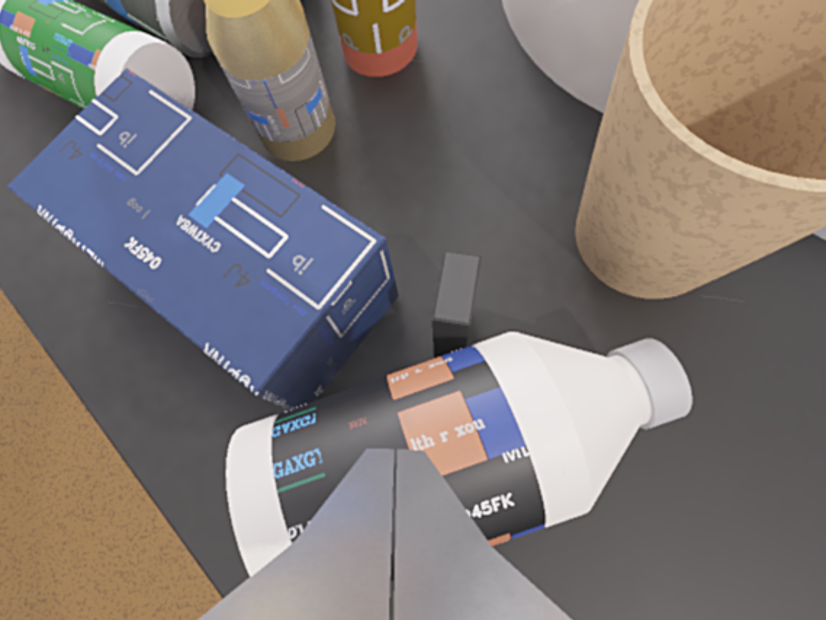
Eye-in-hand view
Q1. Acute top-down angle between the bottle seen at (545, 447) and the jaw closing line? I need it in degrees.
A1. 20

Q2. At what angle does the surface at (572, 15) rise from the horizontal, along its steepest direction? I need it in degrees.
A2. 90

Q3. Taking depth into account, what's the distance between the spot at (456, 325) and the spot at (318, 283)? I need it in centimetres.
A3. 5.1

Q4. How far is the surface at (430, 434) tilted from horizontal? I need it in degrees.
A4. 10

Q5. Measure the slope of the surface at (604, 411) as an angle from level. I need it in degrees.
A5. 37

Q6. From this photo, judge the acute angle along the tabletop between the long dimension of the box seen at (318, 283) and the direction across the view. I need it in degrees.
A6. 37

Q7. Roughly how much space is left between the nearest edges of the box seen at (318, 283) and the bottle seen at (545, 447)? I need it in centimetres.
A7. 0.4

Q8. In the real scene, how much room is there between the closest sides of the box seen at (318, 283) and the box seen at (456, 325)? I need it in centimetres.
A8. 2.2

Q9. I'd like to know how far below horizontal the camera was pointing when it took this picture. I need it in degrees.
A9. 70

